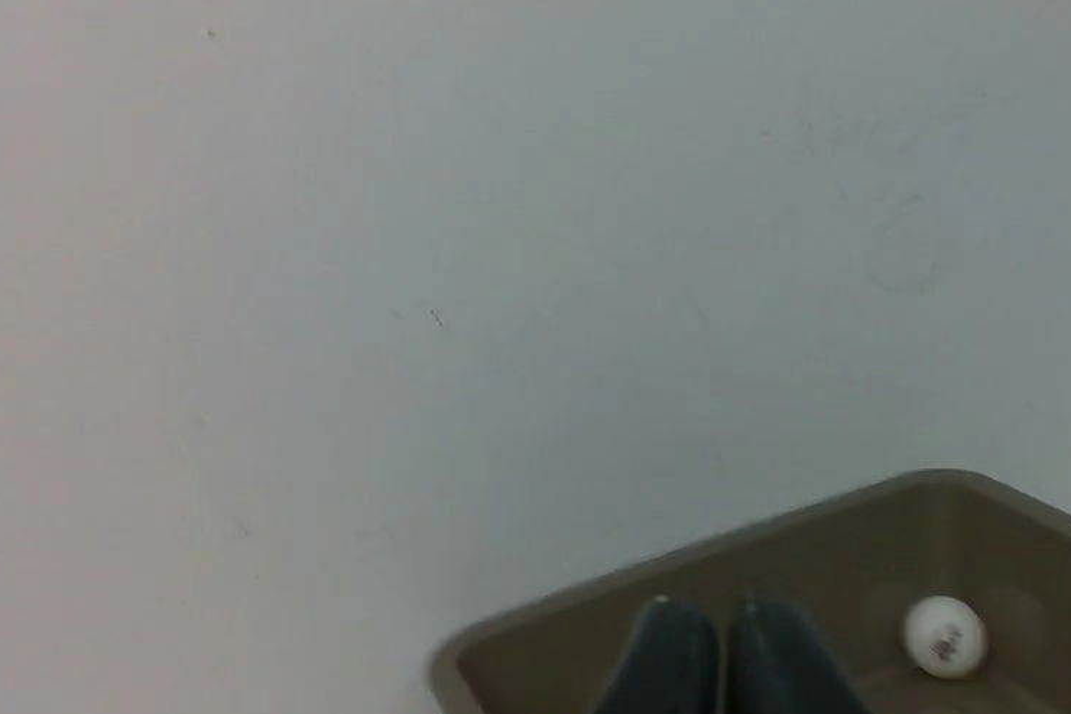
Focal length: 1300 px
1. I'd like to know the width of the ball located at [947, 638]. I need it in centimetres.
I'd say 3.7 centimetres.
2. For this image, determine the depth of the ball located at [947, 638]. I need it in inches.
That's 23.2 inches.
